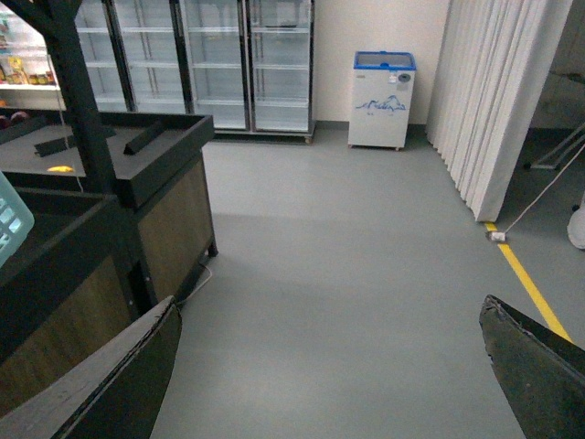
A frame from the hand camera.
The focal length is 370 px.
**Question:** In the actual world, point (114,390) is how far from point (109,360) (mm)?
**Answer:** 7

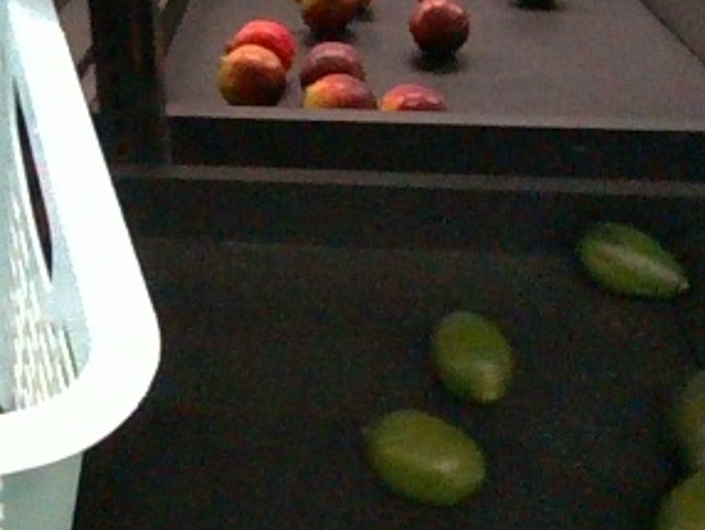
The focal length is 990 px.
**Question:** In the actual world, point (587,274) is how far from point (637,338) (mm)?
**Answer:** 88

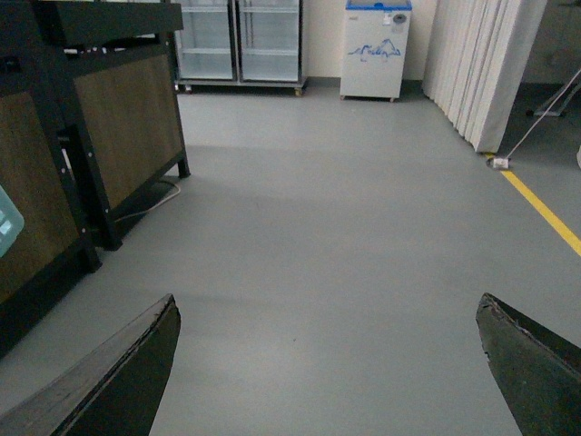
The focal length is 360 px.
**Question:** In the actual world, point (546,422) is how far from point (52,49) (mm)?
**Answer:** 1212

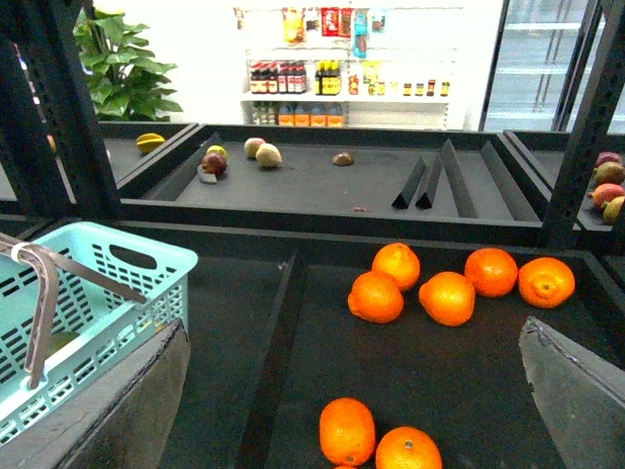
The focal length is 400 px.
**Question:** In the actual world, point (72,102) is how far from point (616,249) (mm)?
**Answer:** 1144

